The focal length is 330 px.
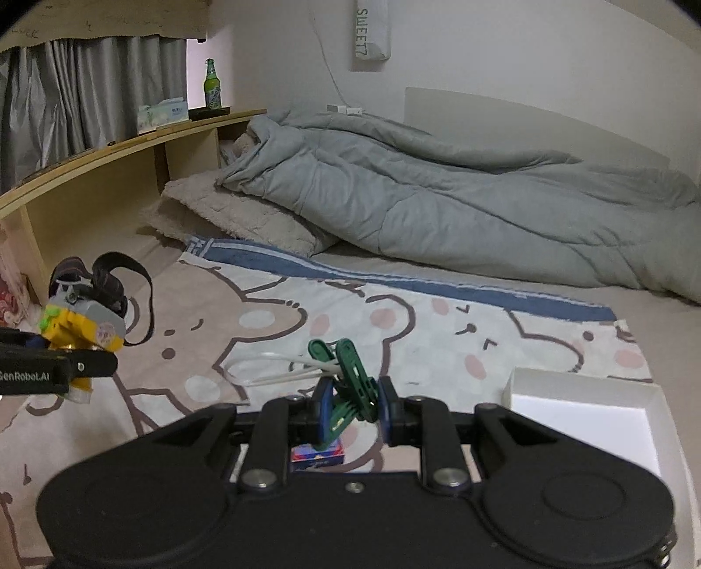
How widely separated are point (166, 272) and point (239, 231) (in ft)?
0.612

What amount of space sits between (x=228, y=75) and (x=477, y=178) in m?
1.125

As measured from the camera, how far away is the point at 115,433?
320mm

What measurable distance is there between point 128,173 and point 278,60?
2.391ft

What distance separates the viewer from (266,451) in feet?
0.212

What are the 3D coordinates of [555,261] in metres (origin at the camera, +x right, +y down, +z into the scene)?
(0.463, -0.098, 0.661)

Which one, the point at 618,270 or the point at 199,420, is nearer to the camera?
the point at 199,420

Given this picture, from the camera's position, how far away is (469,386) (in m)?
0.437

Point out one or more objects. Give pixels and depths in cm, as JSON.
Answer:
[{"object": "green clothes clip", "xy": [351, 377], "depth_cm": 13.0}, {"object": "grey duvet", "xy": [438, 197], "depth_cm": 75.8}, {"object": "green bottle", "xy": [211, 83], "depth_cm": 98.5}, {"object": "white open box", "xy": [583, 407], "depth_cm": 37.9}, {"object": "wooden shelf", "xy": [132, 149], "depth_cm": 59.5}]

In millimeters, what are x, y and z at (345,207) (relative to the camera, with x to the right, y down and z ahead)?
(-27, -215, 709)

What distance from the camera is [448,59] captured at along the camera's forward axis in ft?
2.932

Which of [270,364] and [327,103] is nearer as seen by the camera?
[270,364]

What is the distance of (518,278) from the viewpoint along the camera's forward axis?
688 mm

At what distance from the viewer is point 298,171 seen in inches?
27.39

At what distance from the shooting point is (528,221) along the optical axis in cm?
68.5

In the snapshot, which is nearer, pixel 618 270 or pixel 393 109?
pixel 618 270

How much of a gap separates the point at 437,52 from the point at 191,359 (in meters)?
1.208

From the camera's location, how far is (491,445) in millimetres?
70
